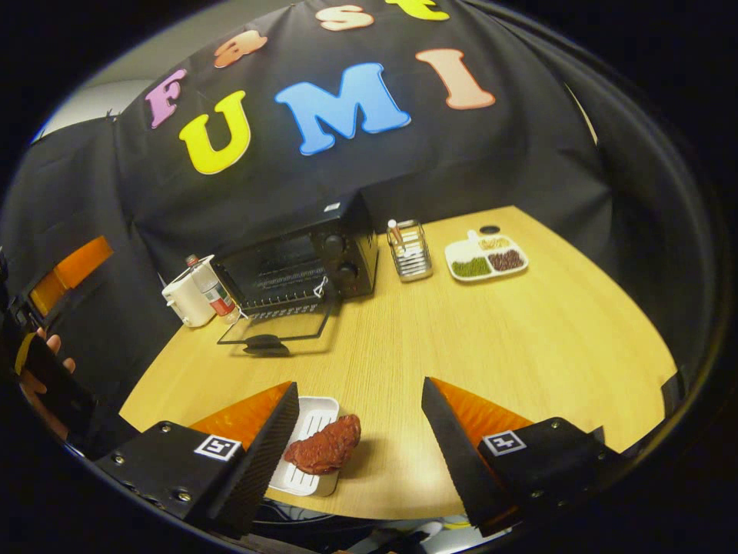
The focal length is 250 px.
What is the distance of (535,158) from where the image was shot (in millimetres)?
543

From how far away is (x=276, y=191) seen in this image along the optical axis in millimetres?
727

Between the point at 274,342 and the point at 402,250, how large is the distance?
1.026 feet

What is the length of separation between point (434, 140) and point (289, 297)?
0.613 meters

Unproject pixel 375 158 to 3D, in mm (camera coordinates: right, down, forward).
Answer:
(23, -390, 644)

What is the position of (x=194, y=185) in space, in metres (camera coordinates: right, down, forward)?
(-0.655, -0.404, 0.705)

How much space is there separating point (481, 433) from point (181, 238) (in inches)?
44.43

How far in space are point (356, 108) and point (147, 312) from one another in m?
1.368

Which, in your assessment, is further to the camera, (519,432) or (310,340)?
(310,340)

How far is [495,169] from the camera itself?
0.602 metres

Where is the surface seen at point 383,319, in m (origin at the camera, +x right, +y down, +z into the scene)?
(0.025, 0.082, 0.416)

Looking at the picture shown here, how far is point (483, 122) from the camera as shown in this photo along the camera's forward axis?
1.734 feet

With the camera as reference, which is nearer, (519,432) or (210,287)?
(519,432)

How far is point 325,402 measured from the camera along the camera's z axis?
250 mm

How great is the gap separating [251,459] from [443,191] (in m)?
0.760

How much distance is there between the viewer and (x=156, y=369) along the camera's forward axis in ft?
1.564

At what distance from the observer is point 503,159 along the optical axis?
0.579m

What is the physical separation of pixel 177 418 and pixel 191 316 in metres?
0.377

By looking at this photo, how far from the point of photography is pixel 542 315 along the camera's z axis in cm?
29.5

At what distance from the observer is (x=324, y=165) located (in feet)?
2.200

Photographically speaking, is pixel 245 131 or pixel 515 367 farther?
pixel 245 131

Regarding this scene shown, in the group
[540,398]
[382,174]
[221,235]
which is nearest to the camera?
[540,398]

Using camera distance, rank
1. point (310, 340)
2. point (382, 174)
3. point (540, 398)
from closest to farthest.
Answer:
point (540, 398), point (310, 340), point (382, 174)
